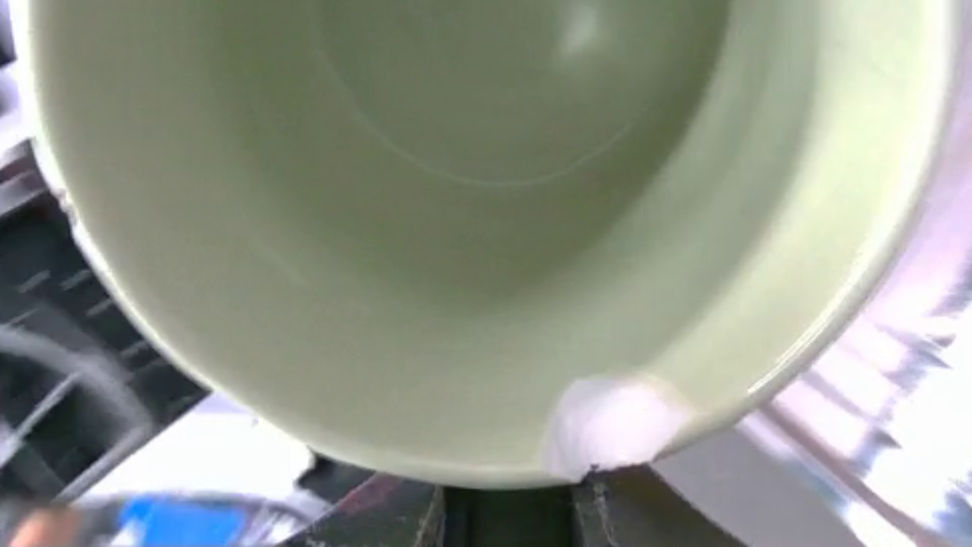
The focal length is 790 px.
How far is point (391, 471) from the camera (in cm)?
10.2
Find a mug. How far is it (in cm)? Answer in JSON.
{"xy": [488, 133], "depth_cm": 15.6}
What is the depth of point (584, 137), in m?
0.156
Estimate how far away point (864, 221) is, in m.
0.093
